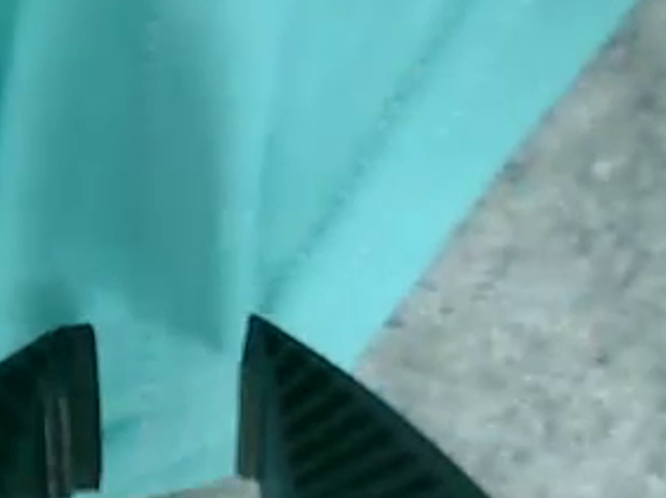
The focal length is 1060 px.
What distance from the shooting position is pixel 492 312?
5.97 inches

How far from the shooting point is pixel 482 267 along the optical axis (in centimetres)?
14.6

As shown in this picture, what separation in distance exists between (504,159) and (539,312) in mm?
30

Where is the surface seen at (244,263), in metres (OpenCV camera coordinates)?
(-0.011, 0.002, 0.130)

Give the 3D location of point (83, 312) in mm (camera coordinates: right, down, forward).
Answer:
(-31, 8, 130)

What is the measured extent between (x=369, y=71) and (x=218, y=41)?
0.70 inches

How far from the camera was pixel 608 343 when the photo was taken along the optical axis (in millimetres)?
159

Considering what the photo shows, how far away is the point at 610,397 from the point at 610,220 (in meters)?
0.03

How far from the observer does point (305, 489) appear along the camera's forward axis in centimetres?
10.1

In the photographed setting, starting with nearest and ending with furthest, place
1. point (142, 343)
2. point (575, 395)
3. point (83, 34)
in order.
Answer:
point (83, 34) < point (142, 343) < point (575, 395)

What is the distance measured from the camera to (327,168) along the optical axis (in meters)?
0.13

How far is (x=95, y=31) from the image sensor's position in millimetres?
112

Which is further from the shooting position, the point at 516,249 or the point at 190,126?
the point at 516,249

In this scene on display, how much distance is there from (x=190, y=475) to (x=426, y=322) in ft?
0.13

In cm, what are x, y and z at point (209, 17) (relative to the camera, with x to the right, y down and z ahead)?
(-1.3, -2.5, 11.2)

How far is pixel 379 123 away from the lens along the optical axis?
0.12 metres

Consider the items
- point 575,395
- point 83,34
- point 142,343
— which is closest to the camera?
point 83,34

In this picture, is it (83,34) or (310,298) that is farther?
(310,298)

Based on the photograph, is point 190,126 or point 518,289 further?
point 518,289

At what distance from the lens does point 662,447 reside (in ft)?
0.57

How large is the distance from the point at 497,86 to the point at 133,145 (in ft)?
0.14

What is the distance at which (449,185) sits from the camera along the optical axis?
12.9 centimetres

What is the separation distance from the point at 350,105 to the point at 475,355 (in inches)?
1.94
